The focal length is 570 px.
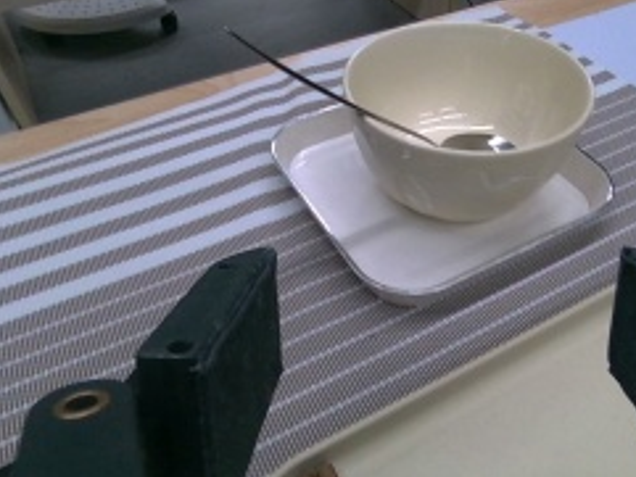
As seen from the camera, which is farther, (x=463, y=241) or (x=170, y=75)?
(x=170, y=75)

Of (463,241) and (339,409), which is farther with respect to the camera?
(463,241)

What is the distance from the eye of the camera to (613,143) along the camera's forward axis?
0.337 metres

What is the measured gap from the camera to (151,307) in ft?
0.909

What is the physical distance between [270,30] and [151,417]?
183.6cm

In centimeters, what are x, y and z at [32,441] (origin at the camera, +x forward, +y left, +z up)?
(6.5, 3.1, -2.2)

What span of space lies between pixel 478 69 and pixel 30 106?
146.3cm

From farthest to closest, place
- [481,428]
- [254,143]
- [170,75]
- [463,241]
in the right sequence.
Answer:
[170,75], [254,143], [463,241], [481,428]

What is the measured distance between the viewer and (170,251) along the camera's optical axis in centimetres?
30.2

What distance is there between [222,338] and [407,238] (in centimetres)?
22.3

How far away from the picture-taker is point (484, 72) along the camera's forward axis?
0.315 m

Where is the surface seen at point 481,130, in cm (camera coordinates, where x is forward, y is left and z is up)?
(32.4, -9.5, 6.3)

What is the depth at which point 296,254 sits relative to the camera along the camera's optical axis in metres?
0.292

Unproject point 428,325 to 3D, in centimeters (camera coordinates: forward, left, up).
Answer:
(25.4, -5.0, -3.9)

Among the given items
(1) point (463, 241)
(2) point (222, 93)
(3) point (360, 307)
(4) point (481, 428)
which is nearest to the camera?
(4) point (481, 428)

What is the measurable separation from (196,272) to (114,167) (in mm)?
106

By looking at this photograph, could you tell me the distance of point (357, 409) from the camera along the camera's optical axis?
0.229 metres

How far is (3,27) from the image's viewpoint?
64.29 inches

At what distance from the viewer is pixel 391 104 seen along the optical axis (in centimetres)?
31.2

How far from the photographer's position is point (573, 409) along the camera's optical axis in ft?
0.709

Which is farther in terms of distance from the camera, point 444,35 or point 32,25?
point 32,25

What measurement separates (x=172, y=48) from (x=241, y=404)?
1798mm

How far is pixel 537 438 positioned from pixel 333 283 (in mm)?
116
